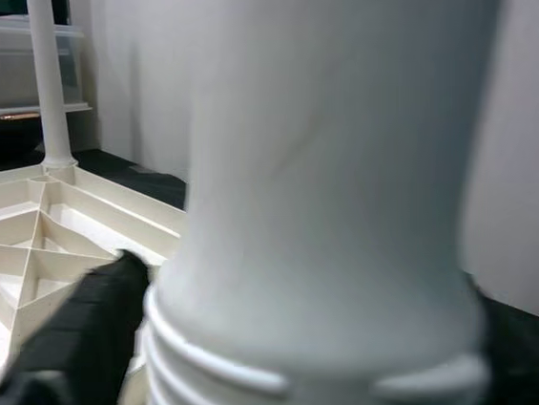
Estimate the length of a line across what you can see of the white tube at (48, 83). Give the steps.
Physical size ≈ 3.3 cm
Endpoints: (37, 84), (61, 82)
Size in the image = √((61 − 37)² + (84 − 82)²) = 24 px
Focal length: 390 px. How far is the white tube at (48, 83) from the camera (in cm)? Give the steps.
Distance = focal length × physical size / size in the image = 390 × 3.3 / 24 = 53.6 cm
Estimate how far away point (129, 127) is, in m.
0.731
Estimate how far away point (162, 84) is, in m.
0.647
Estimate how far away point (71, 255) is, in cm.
34.3
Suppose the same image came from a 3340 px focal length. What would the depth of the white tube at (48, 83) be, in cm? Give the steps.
Distance = focal length × physical size / size in the image = 3340 × 3.3 / 24 = 459.2 cm
